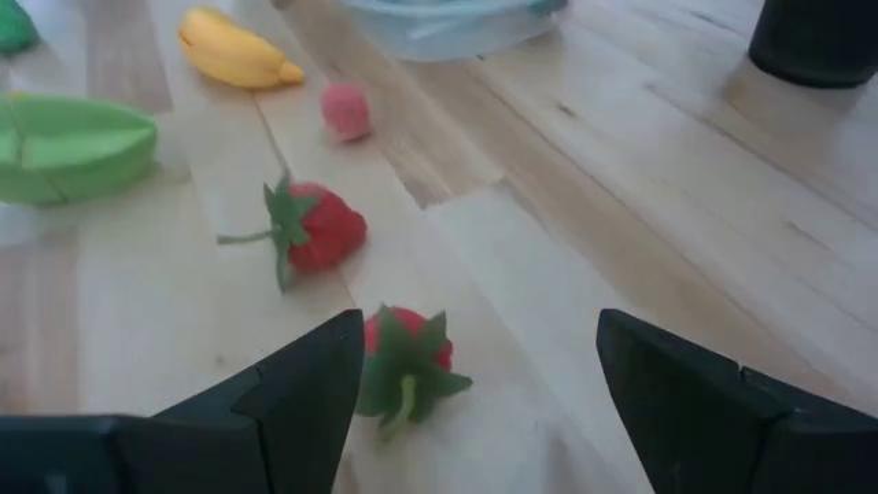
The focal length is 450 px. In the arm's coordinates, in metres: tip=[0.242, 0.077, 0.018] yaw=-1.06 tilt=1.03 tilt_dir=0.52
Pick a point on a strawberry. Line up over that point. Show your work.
Strawberry: pixel (409, 378)
Where the gripper would land: (477, 392)
Offset right in the image ≈ -0.020 m
Offset up in the image ≈ -0.003 m
Image right, in the arm's axes = (cos(yaw), sin(yaw)) = (cos(-1.06), sin(-1.06)) = (0.489, -0.872)
Image up, in the arm's axes = (-sin(yaw), cos(yaw)) = (0.872, 0.489)
Move = offset right × image right + offset up × image up = -0.020 × (0.489, -0.872) + (-0.003) × (0.872, 0.489) = (-0.012, 0.016) m
New position = tip + move = (0.242, 0.077) + (-0.012, 0.016) = (0.230, 0.093) m
Distance to move = √((-0.012)² + 0.016²) = 0.02000 m
Lined up already (within 0.02 m)? 0.02000 ≥ 0.02, so no
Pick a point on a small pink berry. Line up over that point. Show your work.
Small pink berry: pixel (343, 100)
Where the gripper would land: (477, 392)
Offset right in the image ≈ -0.058 m
Offset up in the image ≈ 0.137 m
Image right, in the arm's axes = (cos(yaw), sin(yaw)) = (cos(-1.06), sin(-1.06)) = (0.489, -0.872)
Image up, in the arm's axes = (-sin(yaw), cos(yaw)) = (0.872, 0.489)
Move = offset right × image right + offset up × image up = -0.058 × (0.489, -0.872) + 0.137 × (0.872, 0.489) = (0.091, 0.118) m
New position = tip + move = (0.242, 0.077) + (0.091, 0.118) = (0.333, 0.195) m
Distance to move = √(0.091² + 0.118²) = 0.149 m
Lined up already (within 0.02 m)? 0.149 ≥ 0.02, so no
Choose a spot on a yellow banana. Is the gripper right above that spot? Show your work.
Yellow banana: pixel (227, 52)
Where the gripper would land: (477, 392)
Offset right in the image ≈ -0.131 m
Offset up in the image ≈ 0.187 m
Image right, in the arm's axes = (cos(yaw), sin(yaw)) = (cos(-1.06), sin(-1.06)) = (0.489, -0.872)
Image up, in the arm's axes = (-sin(yaw), cos(yaw)) = (0.872, 0.489)
Move = offset right × image right + offset up × image up = -0.131 × (0.489, -0.872) + 0.187 × (0.872, 0.489) = (0.099, 0.206) m
New position = tip + move = (0.242, 0.077) + (0.099, 0.206) = (0.341, 0.283) m
Distance to move = √(0.099² + 0.206²) = 0.229 m
Lined up (within 0.02 m)? 0.229 ≥ 0.02, so no
